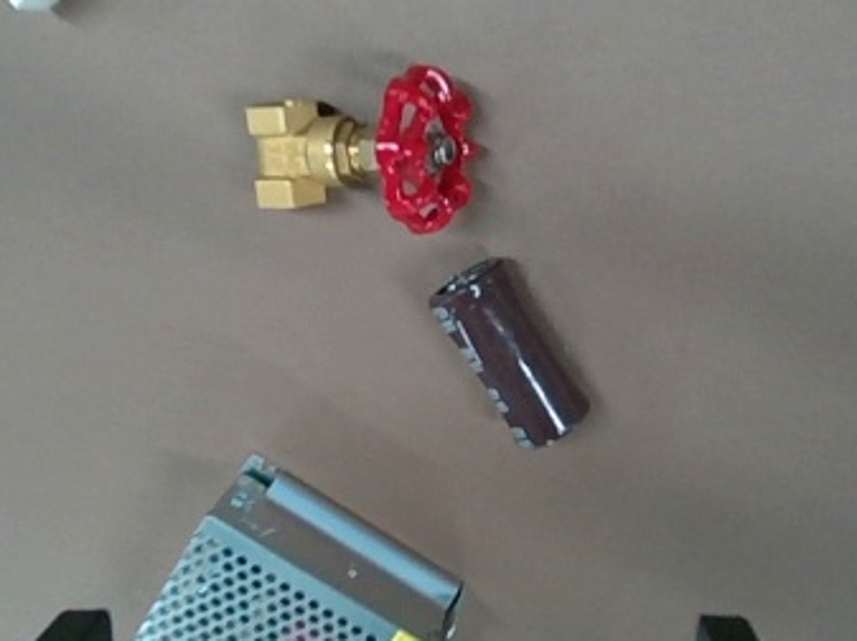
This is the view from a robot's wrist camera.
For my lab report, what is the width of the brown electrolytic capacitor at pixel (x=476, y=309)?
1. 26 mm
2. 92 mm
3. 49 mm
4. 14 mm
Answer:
1.
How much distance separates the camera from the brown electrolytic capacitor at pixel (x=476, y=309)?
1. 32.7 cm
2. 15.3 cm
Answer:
1.
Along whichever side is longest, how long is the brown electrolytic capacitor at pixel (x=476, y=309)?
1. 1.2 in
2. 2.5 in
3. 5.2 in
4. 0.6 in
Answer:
2.
